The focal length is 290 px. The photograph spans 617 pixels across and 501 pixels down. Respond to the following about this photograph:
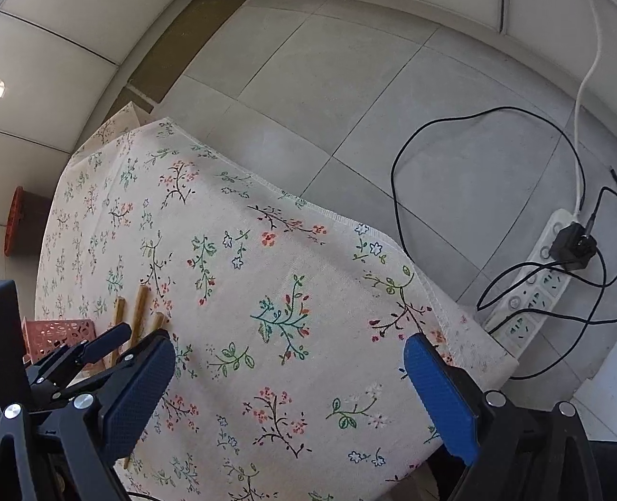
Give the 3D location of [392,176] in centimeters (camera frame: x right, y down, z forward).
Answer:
(13.0, -11.4, 42.9)

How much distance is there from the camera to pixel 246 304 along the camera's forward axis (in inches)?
7.76

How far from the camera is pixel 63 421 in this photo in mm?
46

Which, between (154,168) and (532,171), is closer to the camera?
(154,168)

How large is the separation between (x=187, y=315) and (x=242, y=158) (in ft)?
1.36

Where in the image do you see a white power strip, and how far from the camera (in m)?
(537, 278), 0.313 m

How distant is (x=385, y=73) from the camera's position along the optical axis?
45.0 centimetres

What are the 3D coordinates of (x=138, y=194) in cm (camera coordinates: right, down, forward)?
(-18.1, -6.2, 27.2)

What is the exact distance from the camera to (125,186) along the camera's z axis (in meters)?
0.29

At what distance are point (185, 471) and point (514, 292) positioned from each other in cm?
45.8

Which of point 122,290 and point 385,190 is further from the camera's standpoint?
point 385,190

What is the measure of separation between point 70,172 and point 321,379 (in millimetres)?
494

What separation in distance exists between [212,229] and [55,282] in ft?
1.33

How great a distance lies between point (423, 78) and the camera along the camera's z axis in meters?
0.42

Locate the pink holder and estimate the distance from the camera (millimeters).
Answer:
[58, 331], 245 millimeters

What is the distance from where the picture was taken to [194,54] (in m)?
0.70

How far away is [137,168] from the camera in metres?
0.28

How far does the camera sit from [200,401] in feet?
0.68

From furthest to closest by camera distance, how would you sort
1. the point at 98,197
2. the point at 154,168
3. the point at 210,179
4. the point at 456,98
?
the point at 456,98 → the point at 98,197 → the point at 154,168 → the point at 210,179
